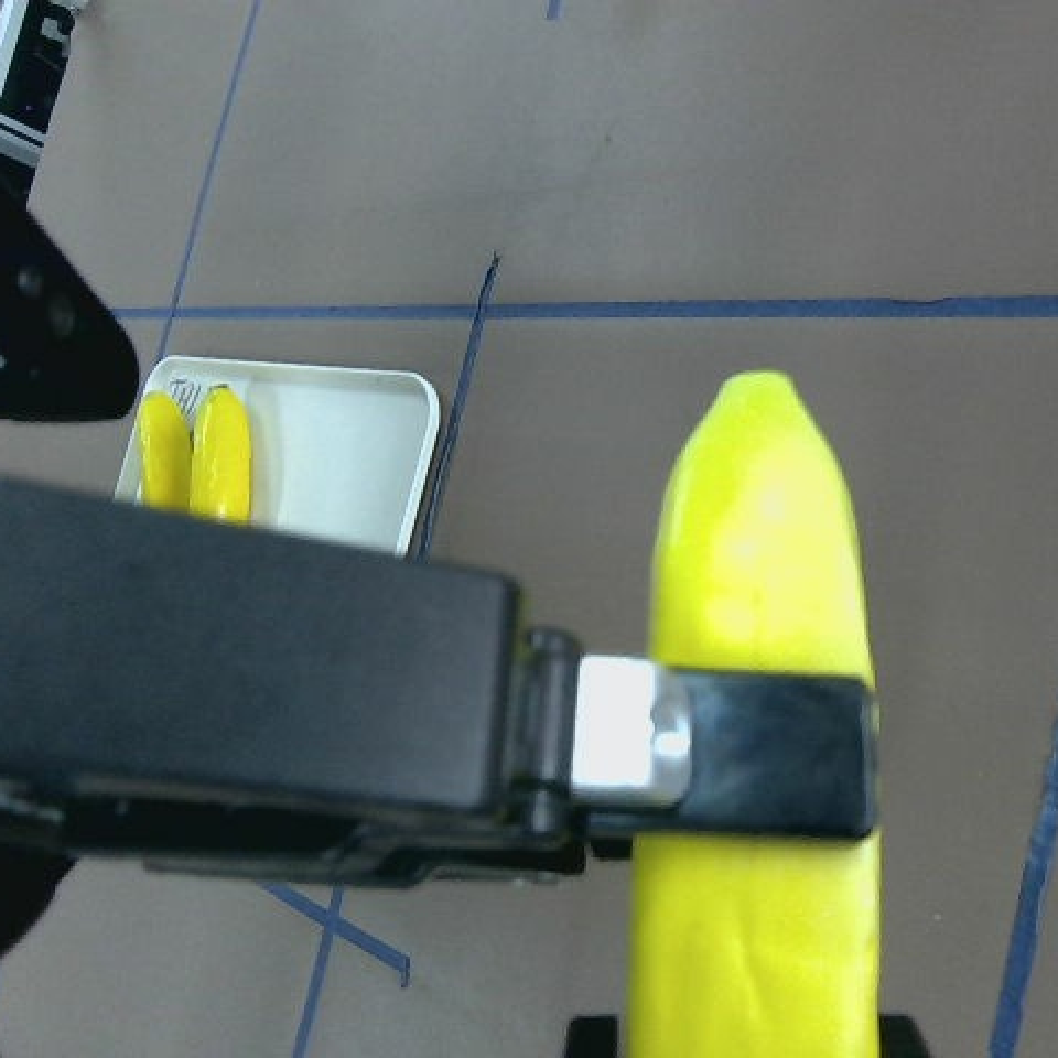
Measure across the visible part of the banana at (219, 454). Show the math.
Physical span ≈ 4.2 cm
Edge pixels: (192, 454), (250, 454)
Apparent span = 250 − 192 = 58 px
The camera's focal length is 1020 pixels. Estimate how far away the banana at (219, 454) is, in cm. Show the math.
Depth = focal length × physical span ÷ apparent span = 1020 × 4.2 ÷ 58 = 73.9 cm
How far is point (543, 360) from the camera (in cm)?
62.3
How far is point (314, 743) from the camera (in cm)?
10.3
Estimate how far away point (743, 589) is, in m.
0.145
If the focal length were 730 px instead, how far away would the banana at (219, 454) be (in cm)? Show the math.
Depth = focal length × physical span ÷ apparent span = 730 × 4.2 ÷ 58 = 52.9 cm
